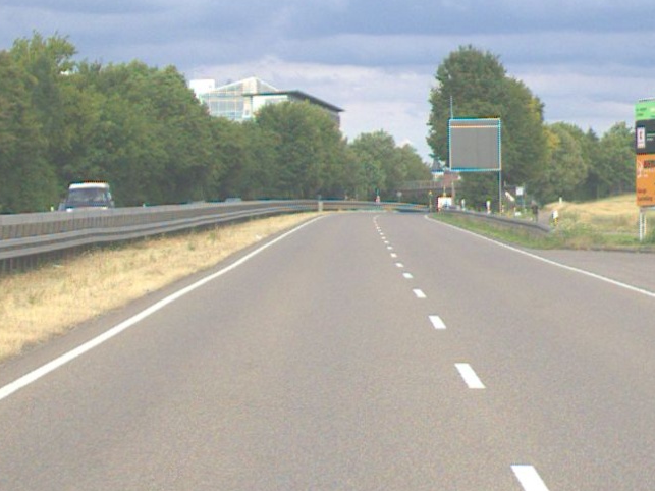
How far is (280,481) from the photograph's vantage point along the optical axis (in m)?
18.7

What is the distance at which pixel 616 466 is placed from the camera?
779 inches

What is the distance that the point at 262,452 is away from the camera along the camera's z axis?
2043 cm

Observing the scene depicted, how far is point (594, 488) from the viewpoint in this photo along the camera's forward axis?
1831cm

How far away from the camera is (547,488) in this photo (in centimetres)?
1822

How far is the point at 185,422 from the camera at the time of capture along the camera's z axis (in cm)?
2319

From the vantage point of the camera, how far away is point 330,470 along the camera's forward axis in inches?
766

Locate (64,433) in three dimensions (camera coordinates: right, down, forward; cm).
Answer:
(-166, 118, 2208)

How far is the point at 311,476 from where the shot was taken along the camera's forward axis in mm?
18866

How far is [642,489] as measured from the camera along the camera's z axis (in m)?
18.3
